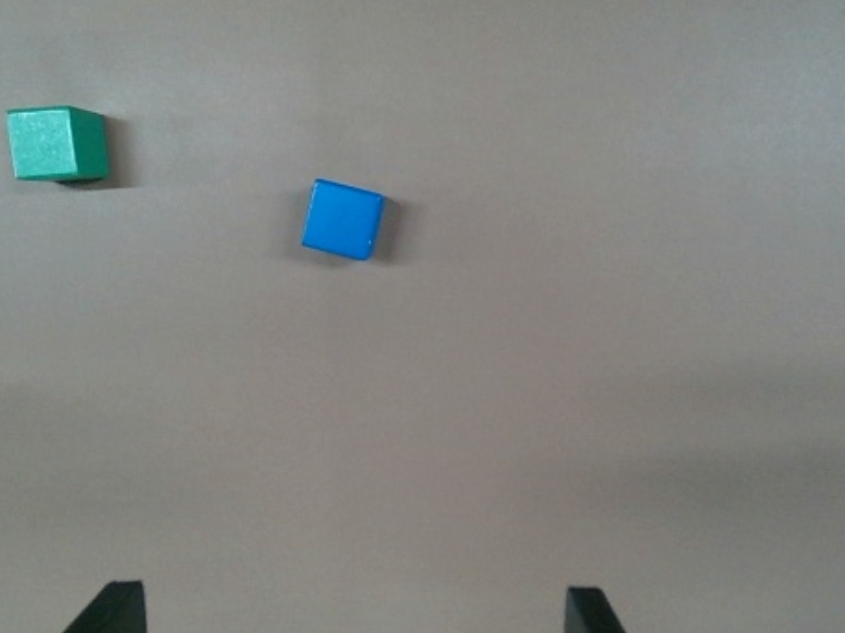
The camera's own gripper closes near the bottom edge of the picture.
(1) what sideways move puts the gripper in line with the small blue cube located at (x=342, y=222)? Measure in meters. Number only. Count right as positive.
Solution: -0.03
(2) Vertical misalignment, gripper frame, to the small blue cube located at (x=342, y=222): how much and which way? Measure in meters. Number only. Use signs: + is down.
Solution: -0.11
